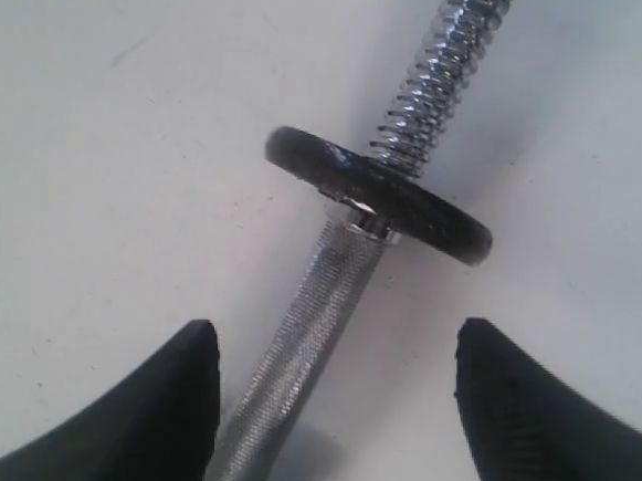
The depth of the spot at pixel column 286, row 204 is 25.8 cm.
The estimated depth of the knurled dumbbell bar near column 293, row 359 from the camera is 19.5 cm.
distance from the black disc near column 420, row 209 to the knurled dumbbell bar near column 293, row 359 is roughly 7.3 cm
